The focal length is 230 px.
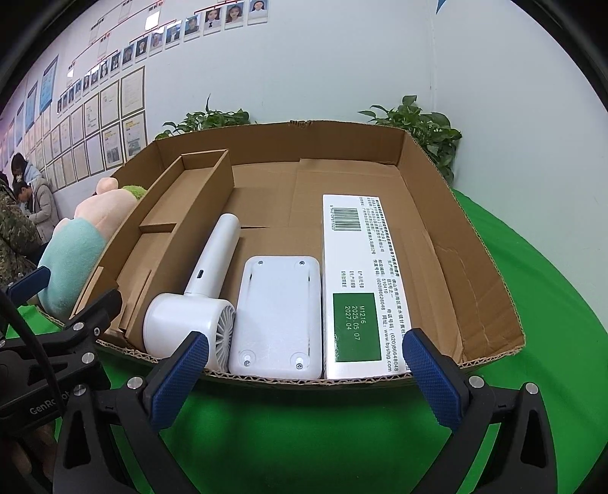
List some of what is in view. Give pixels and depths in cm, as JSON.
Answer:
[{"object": "white handheld fan", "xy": [198, 308], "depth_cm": 14.3}, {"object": "shallow cardboard box", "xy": [436, 182], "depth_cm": 23.4}, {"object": "green cloth", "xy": [304, 436], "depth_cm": 12.6}, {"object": "long white carton", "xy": [361, 285], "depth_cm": 17.0}, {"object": "flat white plastic block", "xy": [277, 315], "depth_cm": 17.0}]

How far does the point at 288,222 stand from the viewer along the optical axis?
0.273m

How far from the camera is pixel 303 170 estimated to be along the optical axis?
349mm

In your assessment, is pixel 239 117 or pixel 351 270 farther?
pixel 239 117

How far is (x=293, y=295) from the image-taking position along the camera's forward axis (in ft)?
0.591

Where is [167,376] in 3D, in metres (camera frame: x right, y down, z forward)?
(-0.050, 0.042, 0.068)

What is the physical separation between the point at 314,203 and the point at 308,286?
0.144 metres

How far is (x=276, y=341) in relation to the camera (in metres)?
0.157

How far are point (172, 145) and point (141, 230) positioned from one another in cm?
23.2

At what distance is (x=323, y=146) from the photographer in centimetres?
35.3

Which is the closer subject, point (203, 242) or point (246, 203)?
point (203, 242)

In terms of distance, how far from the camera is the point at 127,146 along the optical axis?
1.082 metres

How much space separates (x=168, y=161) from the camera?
0.364 metres

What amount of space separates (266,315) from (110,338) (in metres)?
0.120

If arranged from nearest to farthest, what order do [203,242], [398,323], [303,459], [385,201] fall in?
[303,459], [398,323], [203,242], [385,201]

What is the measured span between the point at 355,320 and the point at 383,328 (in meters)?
0.020

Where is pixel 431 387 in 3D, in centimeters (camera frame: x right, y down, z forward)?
(5.0, 4.9, 7.3)

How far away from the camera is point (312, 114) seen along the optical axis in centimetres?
98.3
